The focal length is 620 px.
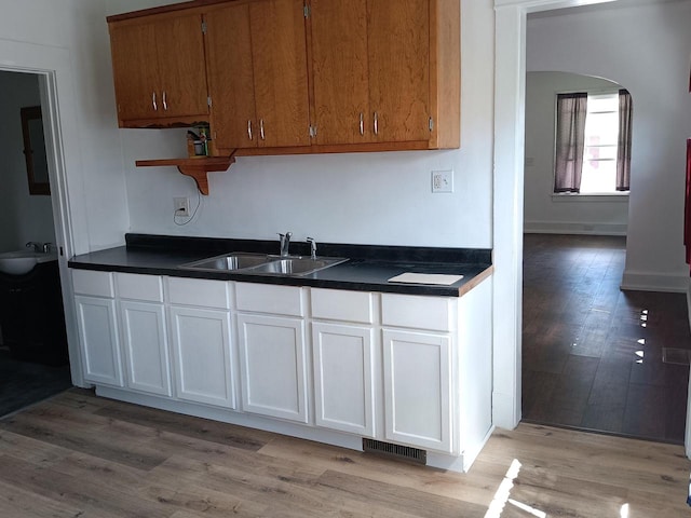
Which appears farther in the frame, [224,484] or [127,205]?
[127,205]

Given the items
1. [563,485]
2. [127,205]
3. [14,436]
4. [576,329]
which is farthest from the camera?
[576,329]

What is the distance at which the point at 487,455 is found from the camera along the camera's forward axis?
2812 millimetres

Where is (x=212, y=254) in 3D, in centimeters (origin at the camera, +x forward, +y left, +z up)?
(367, 79, 3)

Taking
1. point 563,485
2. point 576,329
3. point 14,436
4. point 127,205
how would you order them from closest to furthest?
point 563,485 → point 14,436 → point 127,205 → point 576,329

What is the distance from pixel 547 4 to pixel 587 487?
204 centimetres

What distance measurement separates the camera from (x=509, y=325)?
298 cm

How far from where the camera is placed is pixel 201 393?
10.5ft

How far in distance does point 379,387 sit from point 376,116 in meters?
1.20

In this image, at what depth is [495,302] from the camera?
2977 millimetres

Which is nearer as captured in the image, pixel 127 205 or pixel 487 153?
pixel 487 153

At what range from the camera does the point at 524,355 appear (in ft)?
13.6

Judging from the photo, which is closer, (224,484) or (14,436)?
(224,484)

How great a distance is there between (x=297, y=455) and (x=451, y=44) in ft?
6.54

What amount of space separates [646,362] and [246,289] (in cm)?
265

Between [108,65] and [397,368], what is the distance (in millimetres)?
2617

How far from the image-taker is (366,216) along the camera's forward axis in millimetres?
3236

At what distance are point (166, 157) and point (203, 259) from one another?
79 centimetres

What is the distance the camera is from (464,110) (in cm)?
289

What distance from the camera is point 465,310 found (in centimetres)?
259

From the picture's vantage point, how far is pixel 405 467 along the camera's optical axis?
273 cm

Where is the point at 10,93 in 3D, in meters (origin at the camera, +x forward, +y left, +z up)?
(4.53, 2.45, 1.21)

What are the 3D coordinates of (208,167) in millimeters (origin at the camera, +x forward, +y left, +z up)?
(3521, 776, 519)
